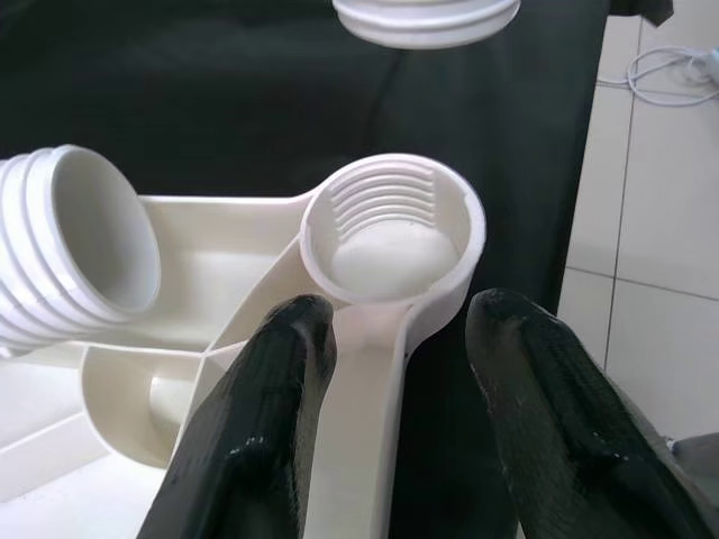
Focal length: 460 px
How distant is the empty threaded socket @ [393, 236] from point [2, 475]?
1. 30 centimetres 2. 16 centimetres
2.
distance from camera to the empty threaded socket @ [393, 236]?
1. 8 centimetres 2. 12 centimetres 3. 27 centimetres 4. 18 centimetres
4.
What distance is point [564, 208] from the camera at?
1. 19 centimetres 2. 11 centimetres 3. 35 centimetres
1.
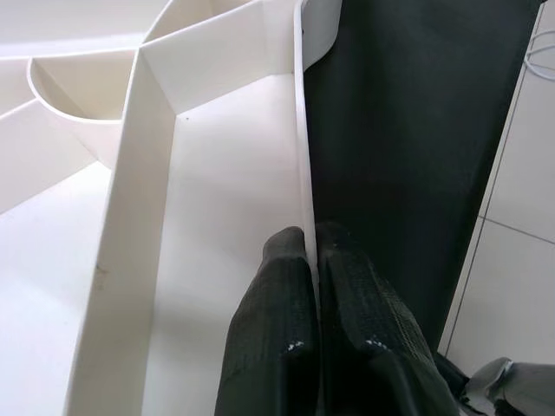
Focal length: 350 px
How distant is the tabletop @ [217, 174] from point [338, 255]?
1. 21 centimetres 2. 14 centimetres 3. 9 centimetres
3.
distance from camera to the tabletop @ [217, 174]?
1. 15 centimetres 2. 8 centimetres
1.
What distance is point [296, 248] from the camera at?
1. 4 centimetres 2. 8 centimetres 3. 1 centimetre 4. 2 centimetres
2.
